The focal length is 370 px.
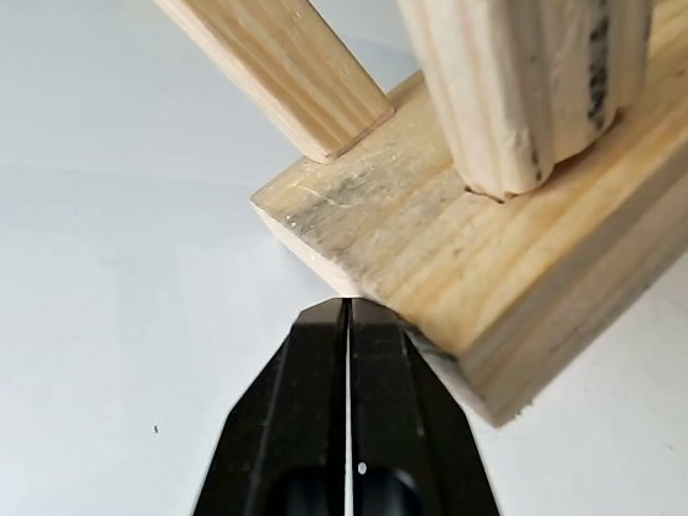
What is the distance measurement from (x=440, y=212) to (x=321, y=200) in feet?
0.153

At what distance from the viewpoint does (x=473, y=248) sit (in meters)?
0.094

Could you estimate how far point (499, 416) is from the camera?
99 mm

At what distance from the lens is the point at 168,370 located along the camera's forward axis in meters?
0.152

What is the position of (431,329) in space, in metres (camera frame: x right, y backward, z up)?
(0.020, -0.086, -0.017)

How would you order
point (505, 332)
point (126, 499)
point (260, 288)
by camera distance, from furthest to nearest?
point (260, 288), point (126, 499), point (505, 332)

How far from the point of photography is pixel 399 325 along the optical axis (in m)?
0.080

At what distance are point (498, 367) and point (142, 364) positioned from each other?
0.454 feet

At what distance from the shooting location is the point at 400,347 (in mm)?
72

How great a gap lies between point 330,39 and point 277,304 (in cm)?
10.8

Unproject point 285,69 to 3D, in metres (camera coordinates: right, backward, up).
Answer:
(-0.021, -0.140, 0.068)

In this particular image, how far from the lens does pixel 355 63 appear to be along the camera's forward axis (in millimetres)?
151

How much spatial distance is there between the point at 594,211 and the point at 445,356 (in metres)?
0.049

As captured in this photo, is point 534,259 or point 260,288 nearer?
point 534,259

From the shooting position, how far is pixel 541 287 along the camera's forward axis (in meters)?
0.084

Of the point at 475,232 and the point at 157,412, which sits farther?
the point at 157,412

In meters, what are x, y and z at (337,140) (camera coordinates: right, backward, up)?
(-0.002, -0.150, 0.046)

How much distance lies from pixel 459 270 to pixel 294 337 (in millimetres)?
44

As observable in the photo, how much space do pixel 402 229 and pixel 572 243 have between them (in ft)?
0.138

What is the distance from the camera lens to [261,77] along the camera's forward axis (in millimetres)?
137

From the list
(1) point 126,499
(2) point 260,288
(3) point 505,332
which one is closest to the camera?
(3) point 505,332

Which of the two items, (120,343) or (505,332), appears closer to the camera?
(505,332)

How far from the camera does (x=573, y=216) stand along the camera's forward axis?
8.9cm
